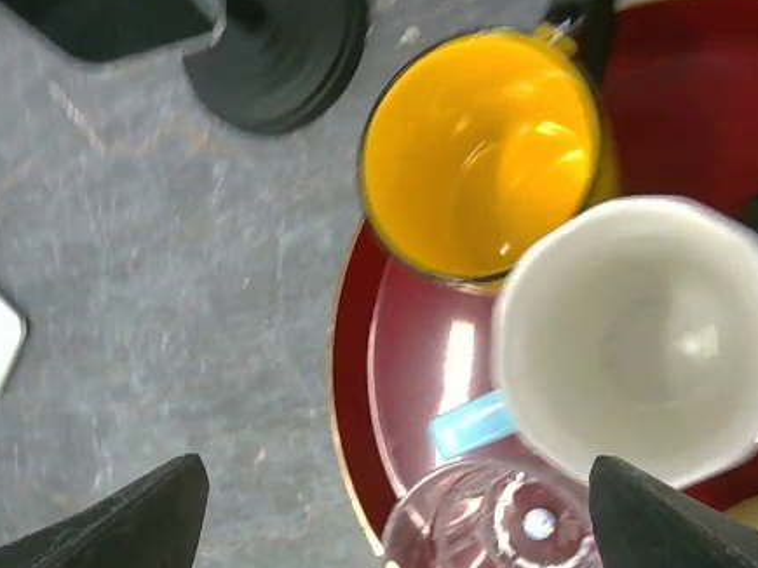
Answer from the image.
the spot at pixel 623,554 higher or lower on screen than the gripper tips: lower
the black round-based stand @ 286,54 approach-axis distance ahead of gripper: 10.5in
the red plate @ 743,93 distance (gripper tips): 9.3in
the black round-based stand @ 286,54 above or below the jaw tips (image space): above
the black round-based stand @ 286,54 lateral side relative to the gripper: left
